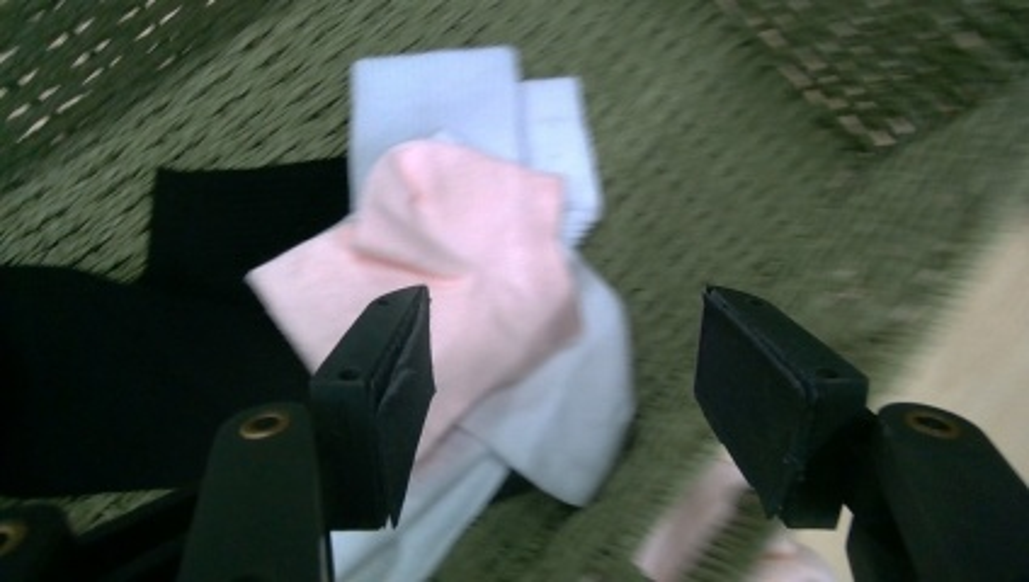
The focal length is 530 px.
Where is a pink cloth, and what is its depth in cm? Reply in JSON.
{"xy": [452, 231], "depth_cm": 19.0}
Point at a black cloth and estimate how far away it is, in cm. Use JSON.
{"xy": [137, 360], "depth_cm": 18.2}
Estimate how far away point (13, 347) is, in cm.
18.0
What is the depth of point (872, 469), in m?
0.066
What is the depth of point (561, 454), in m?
0.195
